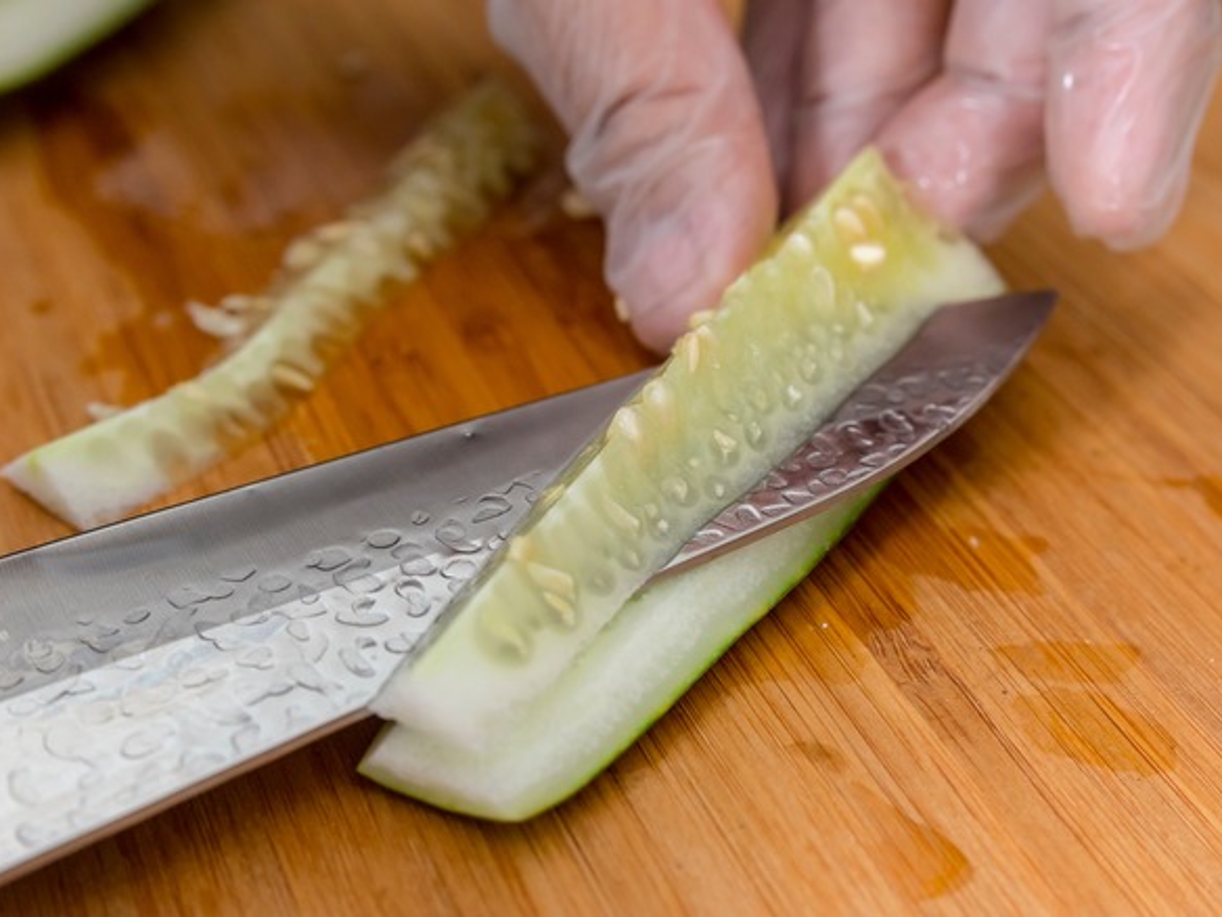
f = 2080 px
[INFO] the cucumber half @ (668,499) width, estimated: 3.0 cm
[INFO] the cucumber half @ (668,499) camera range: 25.5 cm
